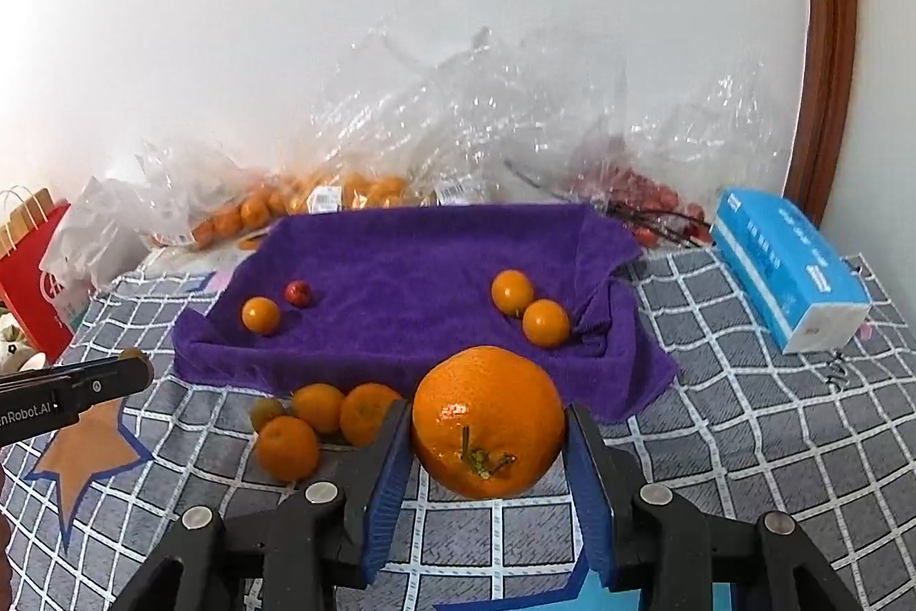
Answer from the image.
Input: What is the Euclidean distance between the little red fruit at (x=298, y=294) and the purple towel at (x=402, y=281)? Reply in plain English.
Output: The little red fruit at (x=298, y=294) and the purple towel at (x=402, y=281) sit about 94 mm from each other.
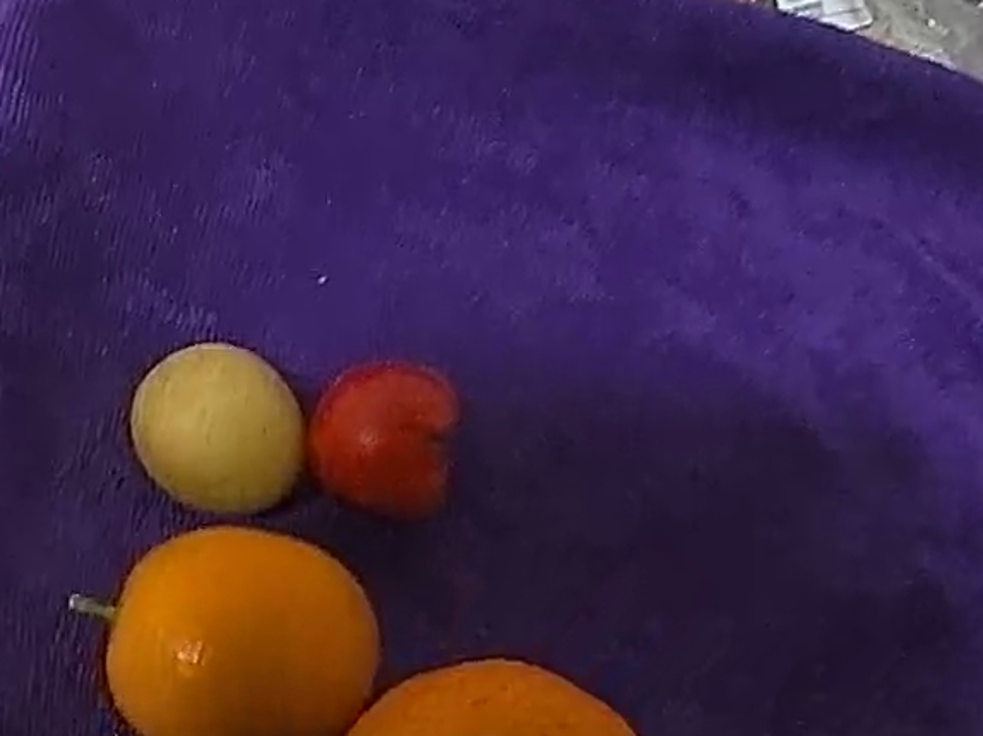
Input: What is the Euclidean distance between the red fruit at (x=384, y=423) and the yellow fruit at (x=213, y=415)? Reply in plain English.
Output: The red fruit at (x=384, y=423) and the yellow fruit at (x=213, y=415) sit about 24 mm from each other.
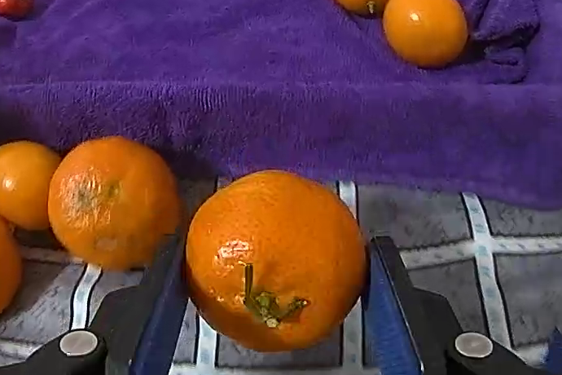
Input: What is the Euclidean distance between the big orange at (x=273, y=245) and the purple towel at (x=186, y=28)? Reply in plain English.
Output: The big orange at (x=273, y=245) and the purple towel at (x=186, y=28) sit about 149 mm from each other.
